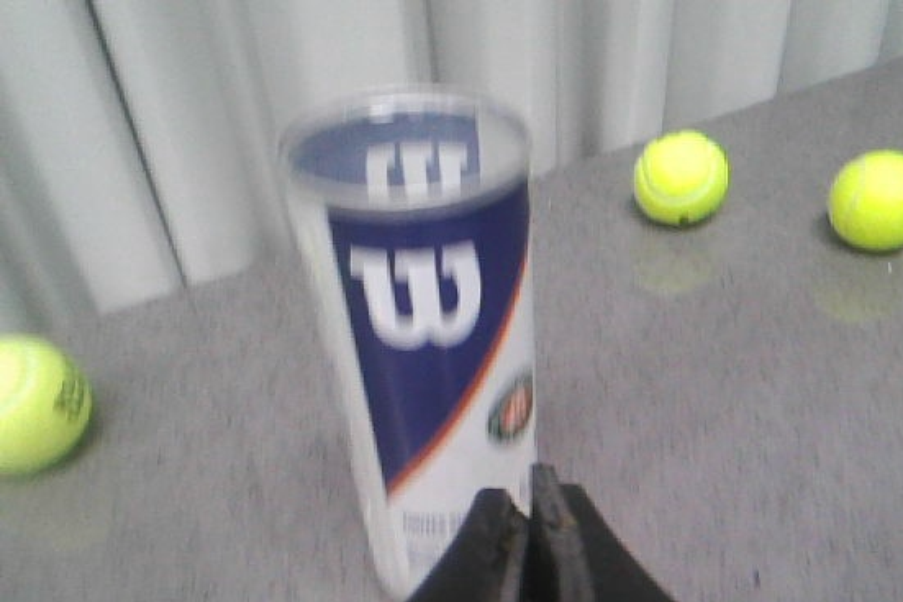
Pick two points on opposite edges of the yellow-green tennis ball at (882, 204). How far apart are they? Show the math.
Actual size: about 6.7 cm
Opposite edges: (882, 150), (882, 250)
Apparent size = 250 - 150 = 100 px
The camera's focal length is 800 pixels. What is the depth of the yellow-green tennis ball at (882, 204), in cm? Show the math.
Distance from the camera = focal length * actual size / apparent size = 800 * 6.7 / 100 = 53.6 cm
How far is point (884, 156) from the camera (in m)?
0.546
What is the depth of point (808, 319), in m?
0.506
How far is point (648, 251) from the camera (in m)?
0.581
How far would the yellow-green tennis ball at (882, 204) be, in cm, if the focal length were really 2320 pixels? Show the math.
Distance from the camera = focal length * actual size / apparent size = 2320 * 6.7 / 100 = 155.4 cm
